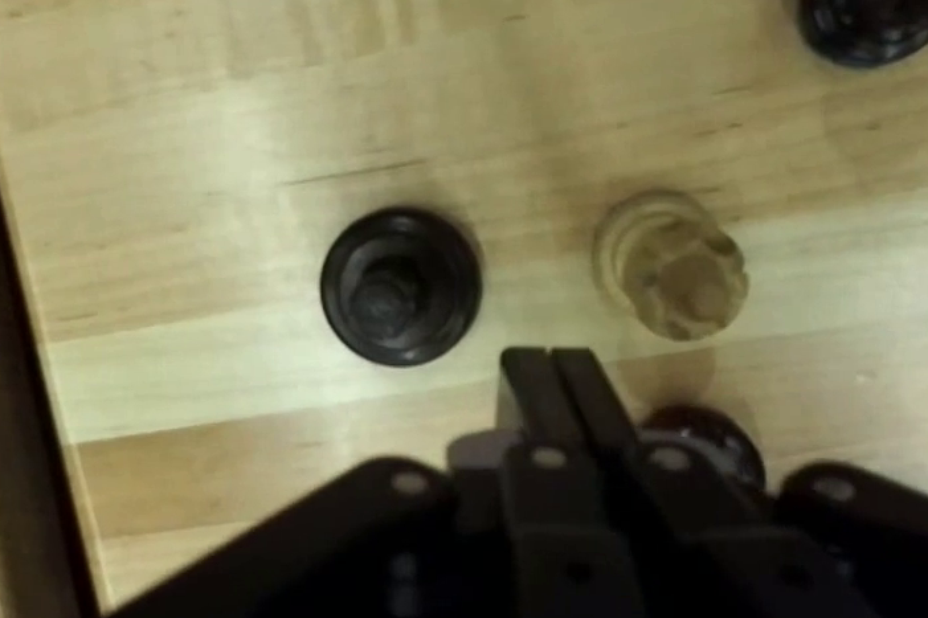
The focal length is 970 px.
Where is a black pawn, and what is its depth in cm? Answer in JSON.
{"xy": [404, 278], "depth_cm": 21.0}
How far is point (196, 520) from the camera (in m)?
0.243
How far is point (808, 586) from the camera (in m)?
0.094
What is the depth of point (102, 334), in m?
0.239
